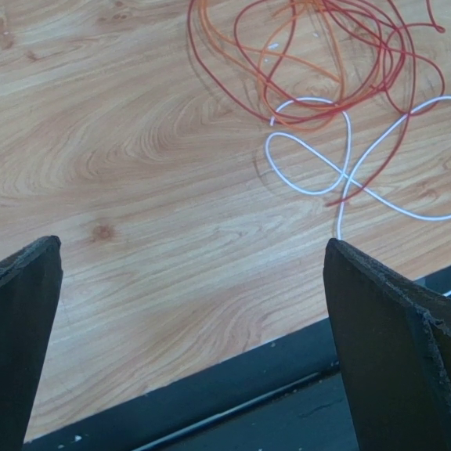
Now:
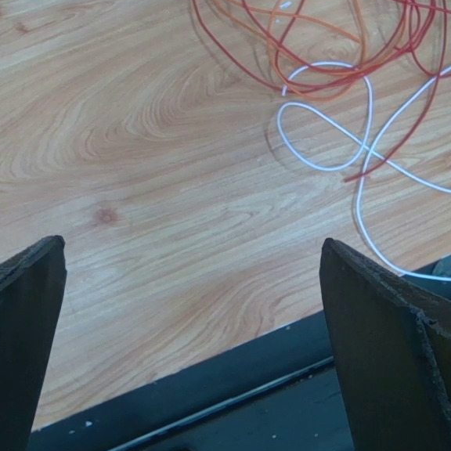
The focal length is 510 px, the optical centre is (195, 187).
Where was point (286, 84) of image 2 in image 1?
[274, 116]
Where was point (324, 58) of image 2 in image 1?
[307, 94]
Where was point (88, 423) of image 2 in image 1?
[77, 437]
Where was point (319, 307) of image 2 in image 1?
[306, 322]
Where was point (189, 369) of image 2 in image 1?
[179, 383]
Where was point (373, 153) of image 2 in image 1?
[351, 181]
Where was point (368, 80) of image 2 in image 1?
[347, 115]
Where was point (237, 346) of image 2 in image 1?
[225, 360]
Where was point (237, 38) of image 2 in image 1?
[229, 74]
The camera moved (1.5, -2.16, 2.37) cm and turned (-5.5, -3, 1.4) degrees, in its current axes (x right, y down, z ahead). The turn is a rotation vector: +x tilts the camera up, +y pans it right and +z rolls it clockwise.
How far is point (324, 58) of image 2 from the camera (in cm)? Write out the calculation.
Same point in image 1: (307, 94)
Lens distortion: small
Corrected for the turn = (307, 94) rotated by (5.5, 3, -1.4) degrees = (335, 38)
Parallax in y = 38 − 58 = -20 px
Pixels from centre = 38 − 187 = -149 px
Depth = (focal length × move down − pixels from centre × move ahead) / parallax = (510 × (-2.16) − (-149) × 2.37) / (-20) = (-1101.6 − (-353.13)) / (-20) = -748.47 / (-20) = 37.4 cm
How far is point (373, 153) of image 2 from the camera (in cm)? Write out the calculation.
Same point in image 1: (351, 181)
Lens distortion: small
Corrected for the turn = (351, 181) rotated by (5.5, 3, -1.4) degrees = (381, 127)
Parallax in y = 127 − 153 = -26 px
Pixels from centre = 127 − 187 = -60 px
Depth = (focal length × move down − pixels from centre × move ahead) / parallax = (510 × (-2.16) − (-60) × 2.37) / (-26) = (-1101.6 − (-142.2)) / (-26) = -959.4 / (-26) = 36.9 cm
